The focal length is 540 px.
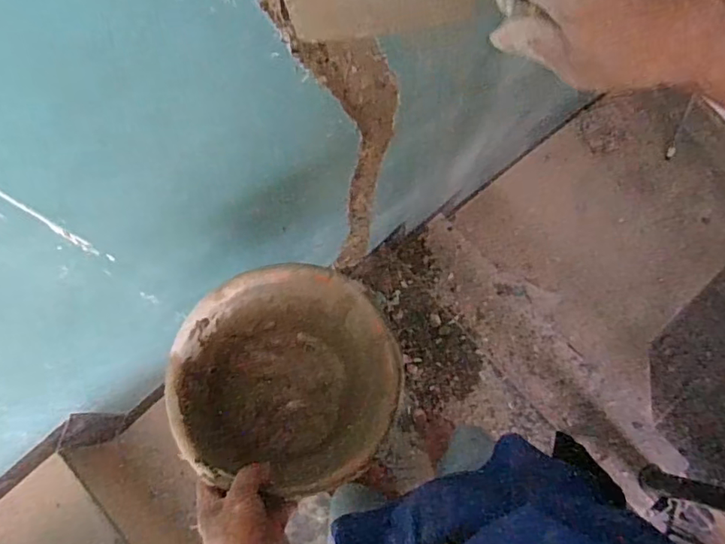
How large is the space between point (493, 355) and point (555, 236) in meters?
0.586

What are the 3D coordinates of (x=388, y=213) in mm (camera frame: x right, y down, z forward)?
(65, -143, 1319)

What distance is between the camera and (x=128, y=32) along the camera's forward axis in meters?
0.361

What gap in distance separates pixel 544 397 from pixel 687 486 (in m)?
0.442

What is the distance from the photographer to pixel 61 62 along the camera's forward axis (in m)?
0.346

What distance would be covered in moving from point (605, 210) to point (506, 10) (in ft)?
6.027

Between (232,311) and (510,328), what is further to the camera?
(510,328)

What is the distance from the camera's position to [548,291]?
1916 millimetres

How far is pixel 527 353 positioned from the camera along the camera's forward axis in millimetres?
1712

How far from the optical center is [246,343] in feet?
2.365

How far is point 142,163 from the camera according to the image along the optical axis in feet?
1.574

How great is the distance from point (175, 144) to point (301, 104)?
0.184 meters

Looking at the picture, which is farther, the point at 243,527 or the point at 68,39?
the point at 243,527

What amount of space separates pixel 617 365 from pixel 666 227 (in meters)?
0.538

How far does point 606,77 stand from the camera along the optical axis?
0.316 m

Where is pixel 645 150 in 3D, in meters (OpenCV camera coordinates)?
(1.037, -0.444, 1.960)

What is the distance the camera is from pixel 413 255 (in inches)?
69.93

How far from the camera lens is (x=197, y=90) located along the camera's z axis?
45.8 centimetres

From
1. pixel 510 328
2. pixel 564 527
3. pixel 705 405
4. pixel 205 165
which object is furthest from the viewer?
pixel 705 405

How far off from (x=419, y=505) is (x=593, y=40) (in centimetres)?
39.6

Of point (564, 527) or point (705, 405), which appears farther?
point (705, 405)

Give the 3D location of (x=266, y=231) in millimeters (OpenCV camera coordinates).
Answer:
(-152, -65, 846)

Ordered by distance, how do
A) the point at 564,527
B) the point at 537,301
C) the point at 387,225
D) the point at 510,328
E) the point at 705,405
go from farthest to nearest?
the point at 705,405 → the point at 537,301 → the point at 510,328 → the point at 387,225 → the point at 564,527
